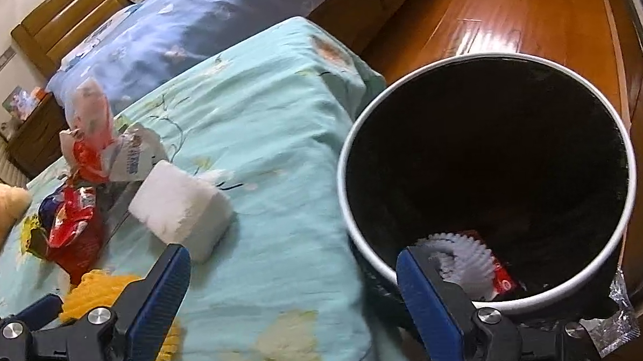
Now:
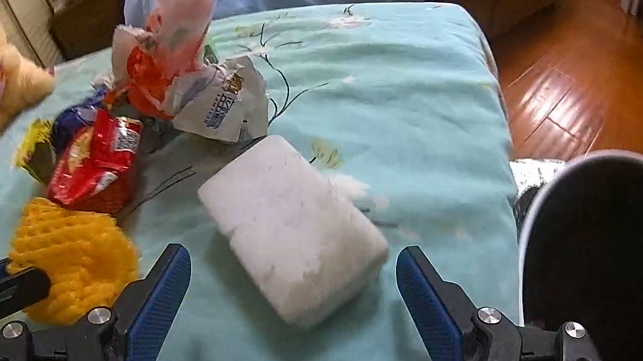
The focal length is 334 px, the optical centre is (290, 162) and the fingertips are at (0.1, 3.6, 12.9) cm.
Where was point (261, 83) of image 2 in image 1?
[154, 135]
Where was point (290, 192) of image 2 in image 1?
[167, 187]
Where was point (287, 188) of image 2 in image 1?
[167, 186]
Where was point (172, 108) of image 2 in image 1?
[106, 171]
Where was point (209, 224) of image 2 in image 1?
[147, 232]
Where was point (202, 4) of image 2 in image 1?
[98, 102]
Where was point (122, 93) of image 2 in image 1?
[77, 174]
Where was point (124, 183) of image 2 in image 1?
[95, 230]
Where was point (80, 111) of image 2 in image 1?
[54, 197]
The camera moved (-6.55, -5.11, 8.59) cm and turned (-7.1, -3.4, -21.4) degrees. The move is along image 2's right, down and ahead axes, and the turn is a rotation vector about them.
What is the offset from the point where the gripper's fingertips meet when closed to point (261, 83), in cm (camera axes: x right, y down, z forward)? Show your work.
In image 1: (154, 135)
Lens distortion: too large to triangulate
Depth: about 19.2 cm
Right of the camera = (x - centre x) * depth / focal length = (261 - 290) * 19.2 / 334 = -1.7 cm
Down from the camera = (y - centre y) * depth / focal length = (83 - 162) * 19.2 / 334 = -4.5 cm
Offset = (right, down, depth) - fingertips = (-1.7, -4.5, 19.2) - (0.1, 3.6, 12.9) = (-1.8, -8.1, 6.3) cm
If I closed now, would that point be between the fingertips? no
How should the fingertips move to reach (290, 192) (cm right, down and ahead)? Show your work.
In image 1: (167, 187)
Lens distortion: too large to triangulate
Depth: about 13.2 cm
Right of the camera = (x - centre x) * depth / focal length = (290 - 290) * 13.2 / 334 = 0.0 cm
Down from the camera = (y - centre y) * depth / focal length = (192 - 162) * 13.2 / 334 = 1.2 cm
Offset = (right, down, depth) - fingertips = (0.0, 1.2, 13.2) - (0.1, 3.6, 12.9) = (-0.1, -2.4, 0.3) cm
If I closed now, would that point be between the fingertips? no
